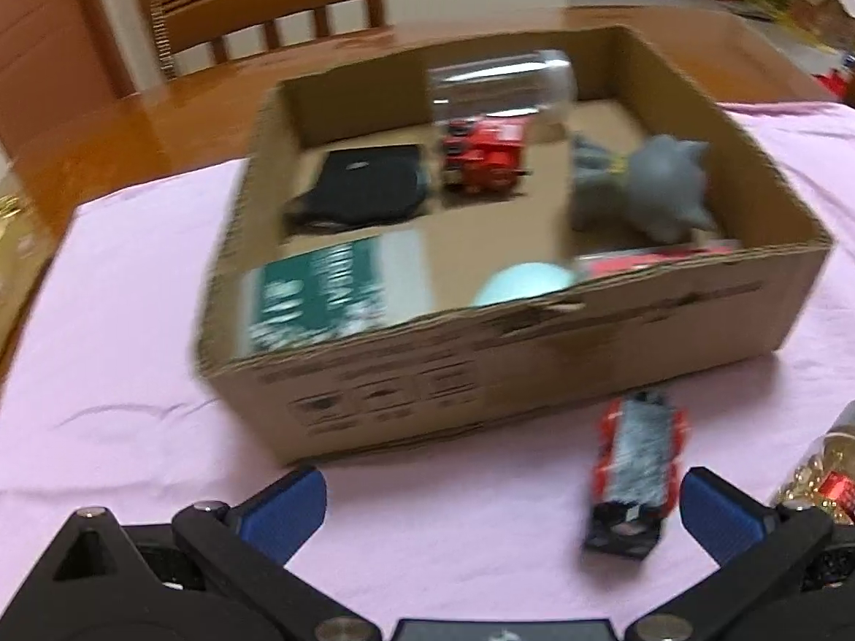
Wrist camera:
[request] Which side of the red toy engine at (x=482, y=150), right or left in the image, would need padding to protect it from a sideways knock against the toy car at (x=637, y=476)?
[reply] right
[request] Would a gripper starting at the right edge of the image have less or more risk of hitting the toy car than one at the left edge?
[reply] more
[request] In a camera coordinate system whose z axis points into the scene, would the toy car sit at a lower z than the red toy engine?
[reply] yes
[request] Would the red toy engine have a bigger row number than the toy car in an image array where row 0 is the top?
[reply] no
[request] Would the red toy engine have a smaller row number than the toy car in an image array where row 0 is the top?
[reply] yes
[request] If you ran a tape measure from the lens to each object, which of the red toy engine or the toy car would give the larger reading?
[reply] the red toy engine
